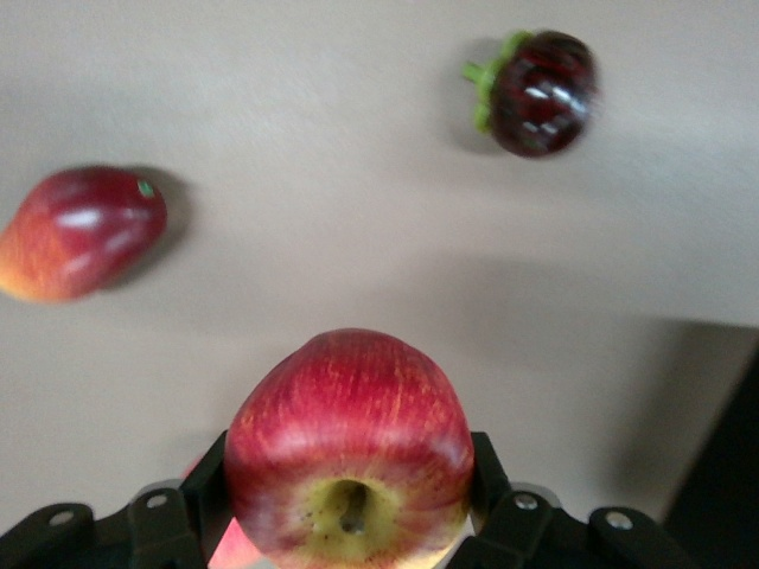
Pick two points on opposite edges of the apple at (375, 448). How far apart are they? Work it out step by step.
True size: about 6.7 cm
Edges: (225, 448), (472, 448)
Apparent size = 472 - 225 = 247 px
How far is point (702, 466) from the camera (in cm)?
33.8
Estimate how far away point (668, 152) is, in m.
0.276
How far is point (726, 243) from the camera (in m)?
0.291
